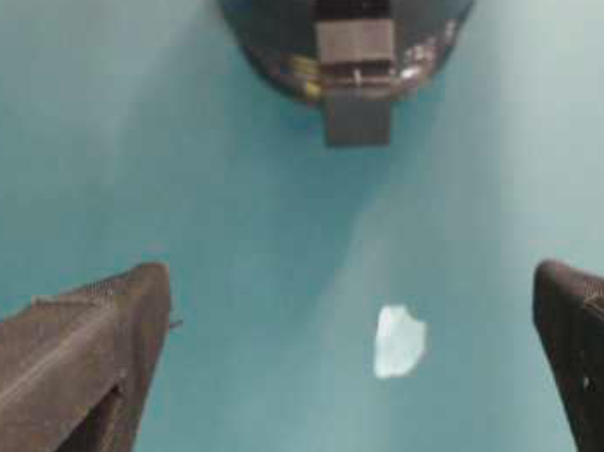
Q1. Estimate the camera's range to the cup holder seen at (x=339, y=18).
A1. 241 millimetres

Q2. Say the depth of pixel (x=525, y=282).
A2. 283 millimetres

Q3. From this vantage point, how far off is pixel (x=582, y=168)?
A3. 293 millimetres

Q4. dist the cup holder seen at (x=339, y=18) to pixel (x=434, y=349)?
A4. 89 millimetres

